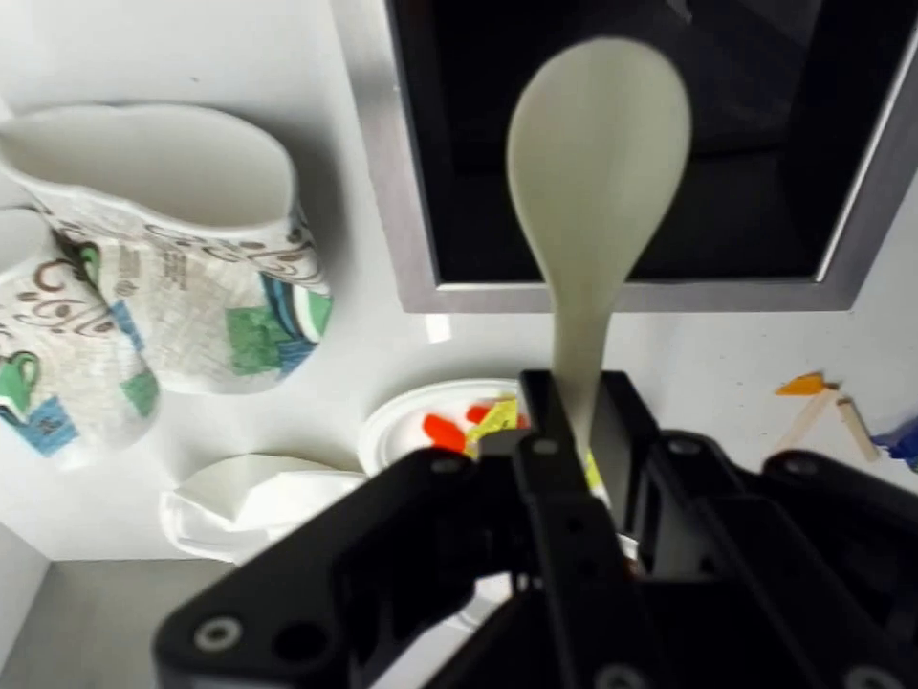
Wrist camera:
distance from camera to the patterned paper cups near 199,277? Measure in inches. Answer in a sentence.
The camera is separated from the patterned paper cups near 199,277 by 10.8 in.

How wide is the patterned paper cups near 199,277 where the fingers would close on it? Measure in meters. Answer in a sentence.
To fit around the patterned paper cups near 199,277, the fingers should spread 0.116 m.

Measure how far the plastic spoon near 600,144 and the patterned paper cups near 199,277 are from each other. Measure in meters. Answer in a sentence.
The straight-line distance between the plastic spoon near 600,144 and the patterned paper cups near 199,277 is 0.177 m.

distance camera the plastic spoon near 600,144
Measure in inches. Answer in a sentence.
The plastic spoon near 600,144 sits 6.1 in from the camera.

